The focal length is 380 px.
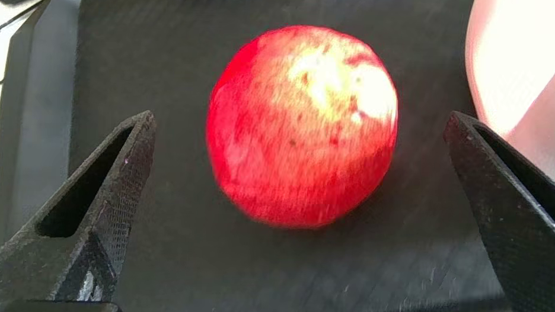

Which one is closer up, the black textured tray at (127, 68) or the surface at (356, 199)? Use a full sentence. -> Of the two, the black textured tray at (127, 68) and the surface at (356, 199), the one nearest the camera is the surface at (356, 199).
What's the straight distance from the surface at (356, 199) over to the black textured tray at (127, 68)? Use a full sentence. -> The straight-line distance between the surface at (356, 199) and the black textured tray at (127, 68) is 193 mm.
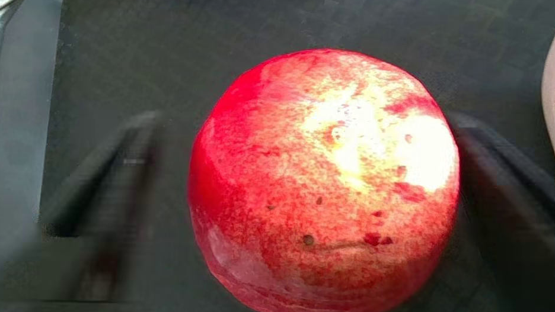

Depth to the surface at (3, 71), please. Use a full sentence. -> In this image, the depth of the surface at (3, 71) is roughly 222 mm.
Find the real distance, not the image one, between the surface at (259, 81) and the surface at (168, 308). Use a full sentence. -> The distance separating the surface at (259, 81) and the surface at (168, 308) is roughly 124 mm.
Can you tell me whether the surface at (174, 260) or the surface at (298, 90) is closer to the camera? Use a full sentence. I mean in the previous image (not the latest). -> Looking at the surface at (174, 260) and the surface at (298, 90), the camera sits closer to the surface at (298, 90).
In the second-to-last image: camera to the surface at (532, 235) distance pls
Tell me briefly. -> The surface at (532, 235) sits 82 mm from the camera.
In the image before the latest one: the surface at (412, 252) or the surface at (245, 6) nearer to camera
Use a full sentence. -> Of the surface at (245, 6) and the surface at (412, 252), the one nearer the lens is the surface at (412, 252).
